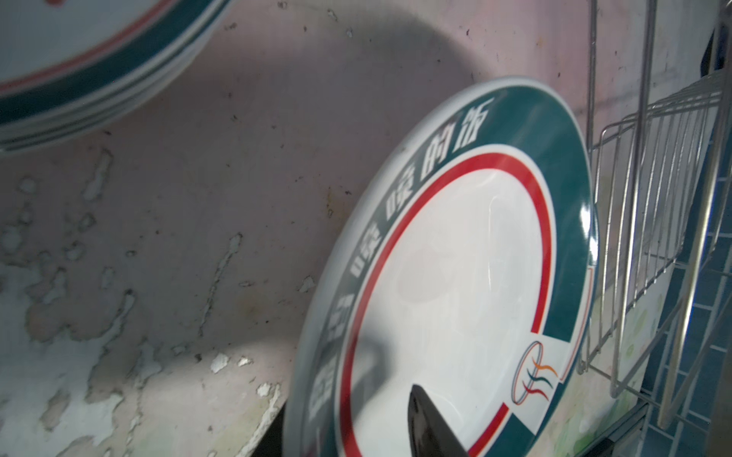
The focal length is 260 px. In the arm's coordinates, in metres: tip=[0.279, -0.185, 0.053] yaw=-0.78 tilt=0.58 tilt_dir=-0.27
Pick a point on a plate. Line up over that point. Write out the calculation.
Plate: at (451, 305)
Where the gripper would land: (310, 341)
Gap right in the image ≈ 0.069 m
Gap up in the image ≈ 0.013 m
Image right, in the arm's axes = (cos(yaw), sin(yaw)) = (cos(-0.78), sin(-0.78)) = (0.711, -0.703)
Image up, in the arm's axes = (-sin(yaw), cos(yaw)) = (0.703, 0.711)
Move = gap right * image right + gap up * image up = 0.069 * (0.711, -0.703) + 0.013 * (0.703, 0.711) = (0.058, -0.039) m
Goal = tip + move = (0.279, -0.185) + (0.058, -0.039) = (0.337, -0.224) m
Length of the move = sqrt(0.058^2 + (-0.039)^2) = 0.070 m
Lined up already (within 0.02 m)? 0.070 >= 0.02, so no
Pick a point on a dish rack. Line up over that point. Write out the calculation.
Dish rack: at (657, 153)
Where the gripper would land: (310, 341)
Gap right in the image ≈ 0.406 m
Gap up in the image ≈ 0.112 m
Image right, in the arm's axes = (cos(yaw), sin(yaw)) = (cos(-0.78), sin(-0.78)) = (0.711, -0.703)
Image up, in the arm's axes = (-sin(yaw), cos(yaw)) = (0.703, 0.711)
Move = gap right * image right + gap up * image up = 0.406 * (0.711, -0.703) + 0.112 * (0.703, 0.711) = (0.367, -0.206) m
Goal = tip + move = (0.279, -0.185) + (0.367, -0.206) = (0.646, -0.391) m
Length of the move = sqrt(0.367^2 + (-0.206)^2) = 0.421 m
Lined up already (within 0.02 m)? 0.421 >= 0.02, so no
